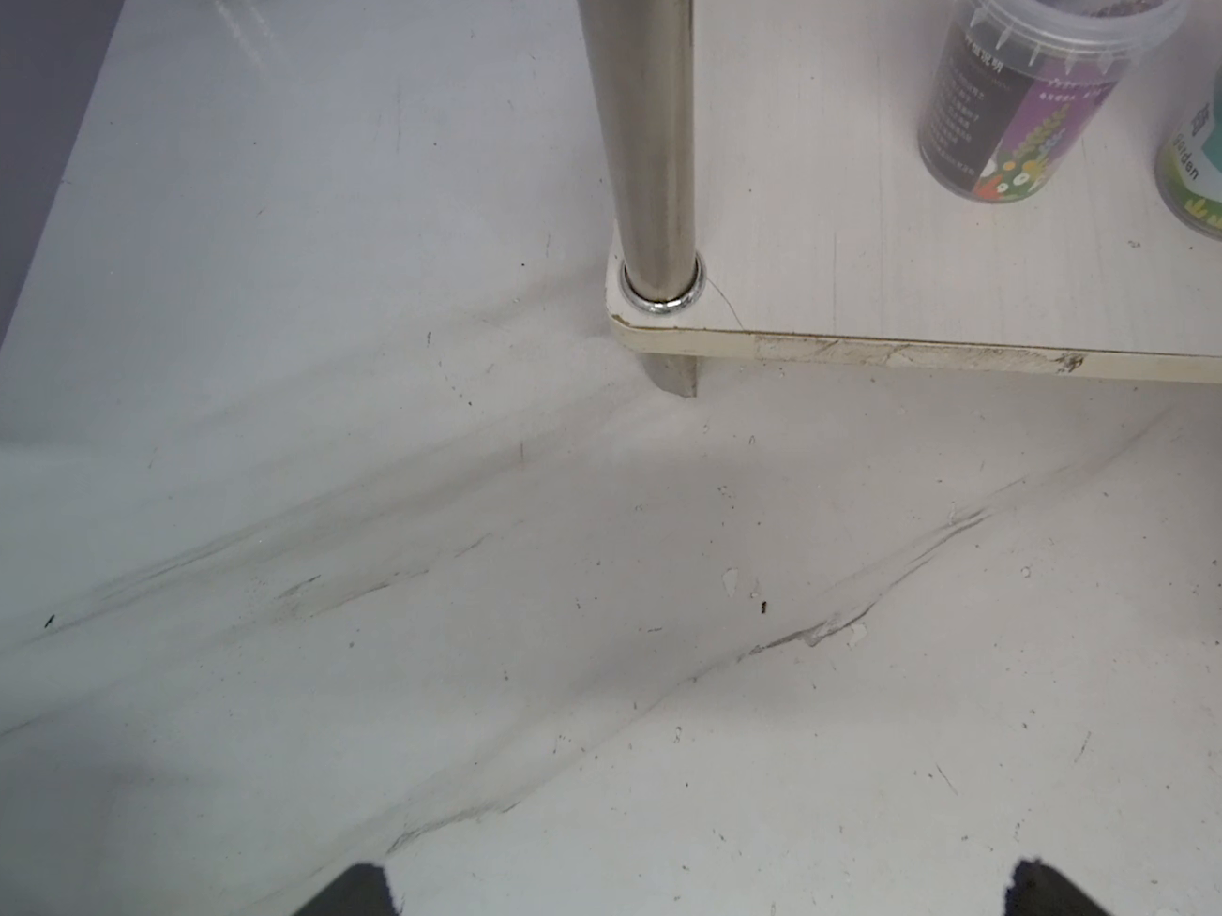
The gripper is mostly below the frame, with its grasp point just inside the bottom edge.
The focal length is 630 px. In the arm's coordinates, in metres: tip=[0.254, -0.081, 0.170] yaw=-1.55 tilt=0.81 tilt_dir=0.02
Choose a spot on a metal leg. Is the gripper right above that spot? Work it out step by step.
Metal leg: pixel (661, 88)
Where the gripper would land: (705, 829)
Offset right in the image ≈ -0.011 m
Offset up in the image ≈ 0.161 m
Image right, in the arm's axes = (cos(yaw), sin(yaw)) = (cos(-1.55), sin(-1.55)) = (0.021, -1.000)
Image up, in the arm's axes = (-sin(yaw), cos(yaw)) = (1.000, 0.021)
Move = offset right × image right + offset up × image up = -0.011 × (0.021, -1.000) + 0.161 × (1.000, 0.021) = (0.161, 0.014) m
New position = tip + move = (0.254, -0.081) + (0.161, 0.014) = (0.415, -0.067) m
Distance to move = √(0.161² + 0.014²) = 0.162 m
Lined up (within 0.02 m)? 0.162 ≥ 0.02, so no
